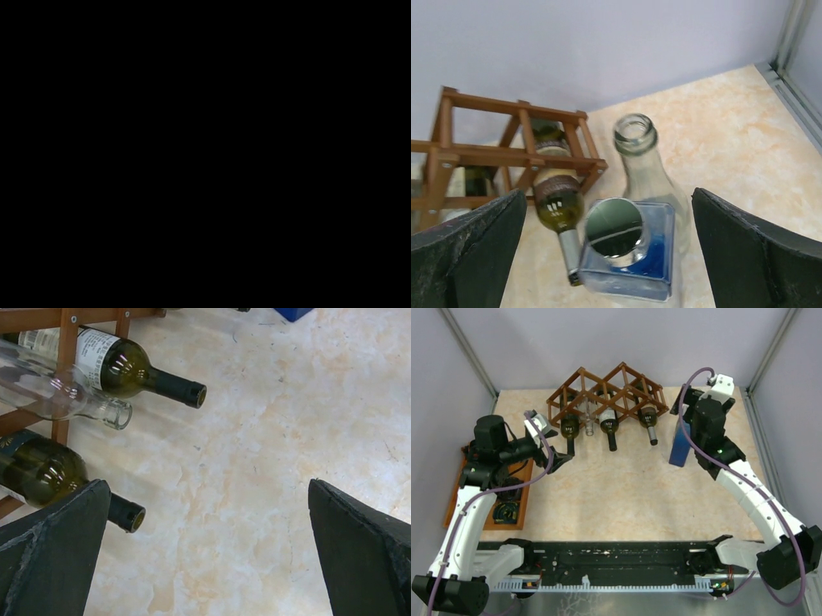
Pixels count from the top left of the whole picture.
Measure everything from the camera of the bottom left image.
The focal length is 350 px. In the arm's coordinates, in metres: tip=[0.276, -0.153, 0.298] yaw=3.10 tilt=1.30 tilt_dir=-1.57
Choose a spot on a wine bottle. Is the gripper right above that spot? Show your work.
Wine bottle: at (34, 464)
Where the gripper would land: (245, 561)
Gap right in the image ≈ -0.209 m
Gap up in the image ≈ 0.087 m
Image right, in the arm's axes = (cos(yaw), sin(yaw)) = (cos(3.10), sin(3.10)) = (-0.999, 0.042)
Image up, in the arm's axes = (-sin(yaw), cos(yaw)) = (-0.042, -0.999)
Move = gap right × image right + gap up × image up = -0.209 × (-0.999, 0.042) + 0.087 × (-0.042, -0.999) = (0.205, -0.096) m
Goal = tip + move = (0.276, -0.153) + (0.205, -0.096) = (0.481, -0.249) m
Length of the move = √(0.205² + (-0.096)²) = 0.226 m
Lined up (within 0.02 m)? 0.226 ≥ 0.02, so no
